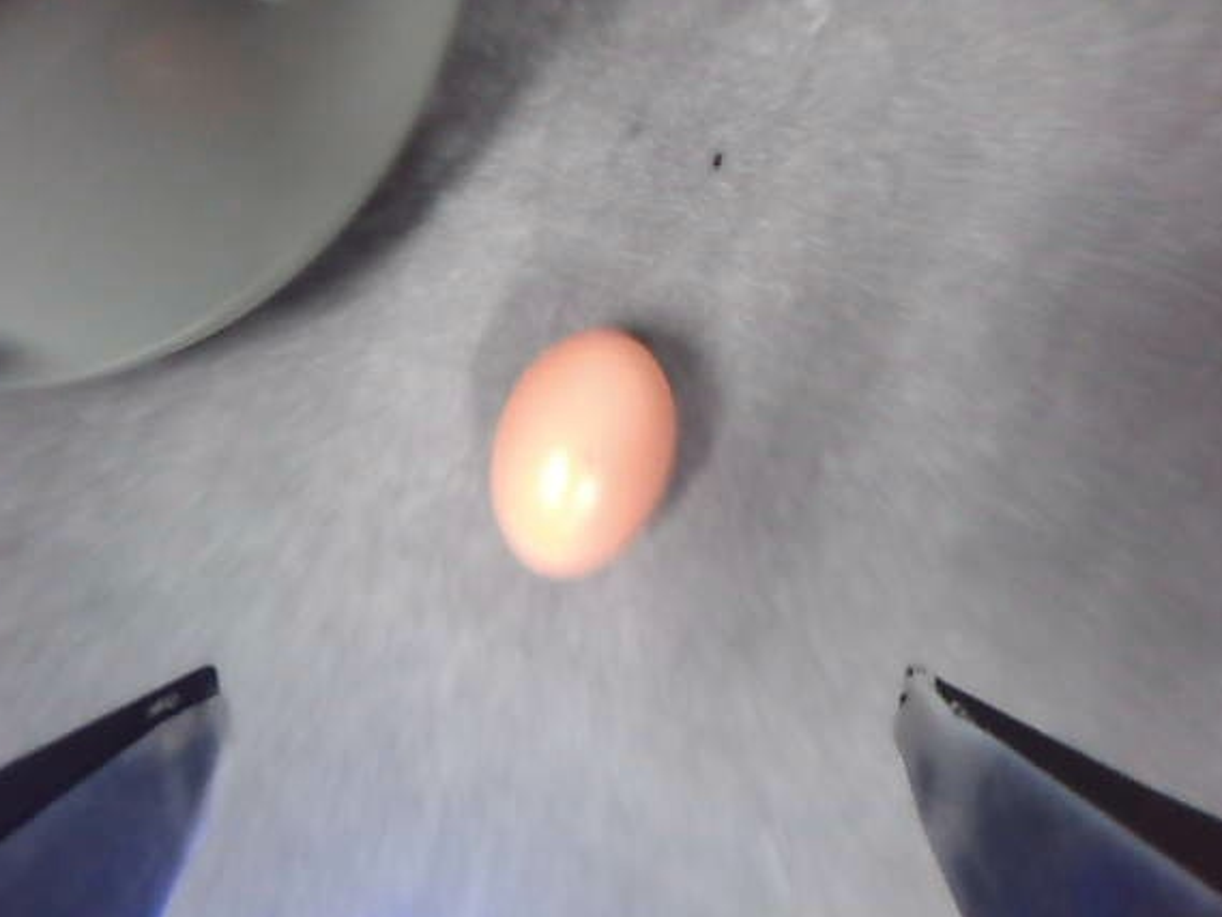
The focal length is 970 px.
> I'm wondering whether the egg is less wide than 2 cm.
no
> What's the range from the camera to the pot (centimeters)?
Looks like 18.3 cm.
